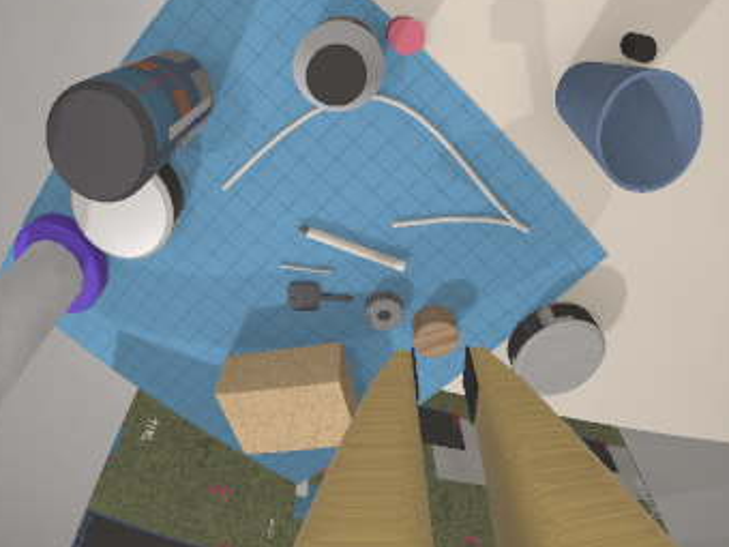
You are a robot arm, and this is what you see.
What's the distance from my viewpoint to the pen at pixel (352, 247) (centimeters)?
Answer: 39.4 cm from the camera.
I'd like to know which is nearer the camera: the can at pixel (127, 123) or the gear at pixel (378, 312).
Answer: I'd say the can.
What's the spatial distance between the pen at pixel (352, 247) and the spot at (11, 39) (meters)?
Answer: Just about 1.063 m.
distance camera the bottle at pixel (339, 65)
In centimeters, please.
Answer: Approximately 23.5 cm.
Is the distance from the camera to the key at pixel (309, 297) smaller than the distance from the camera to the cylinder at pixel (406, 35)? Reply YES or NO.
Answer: NO
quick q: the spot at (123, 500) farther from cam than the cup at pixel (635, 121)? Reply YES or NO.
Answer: YES
